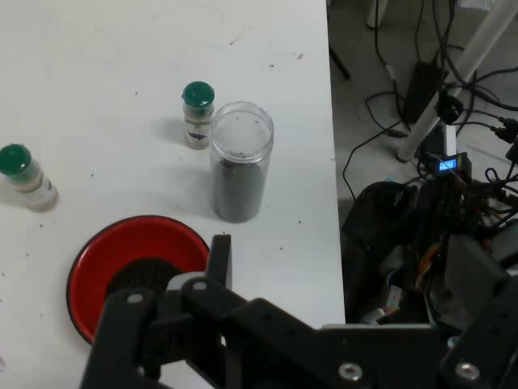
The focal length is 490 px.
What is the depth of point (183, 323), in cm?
13.0
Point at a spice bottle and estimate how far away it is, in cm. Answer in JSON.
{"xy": [26, 177], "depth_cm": 53.5}
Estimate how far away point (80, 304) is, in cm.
51.8
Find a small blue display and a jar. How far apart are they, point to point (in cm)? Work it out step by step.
Small blue display: pixel (447, 165), depth ≈ 94.7 cm
Jar: pixel (241, 129), depth ≈ 48.0 cm
Gap across the image ≈ 37.8 cm
Depth gap = 94.7 − 48.0 = 46.7 cm
Straight-line distance = √(gap across the image² + depth gap²) = √(37.8² + 46.7²) = 60.1 cm
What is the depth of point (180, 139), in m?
0.666
